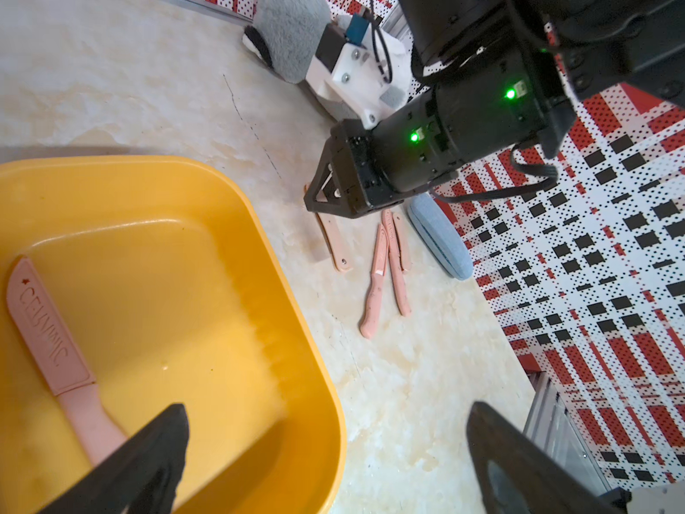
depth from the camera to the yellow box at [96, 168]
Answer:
Approximately 17.2 cm.
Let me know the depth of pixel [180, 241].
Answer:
Approximately 24.1 cm.
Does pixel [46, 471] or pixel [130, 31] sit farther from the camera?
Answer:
Pixel [130, 31].
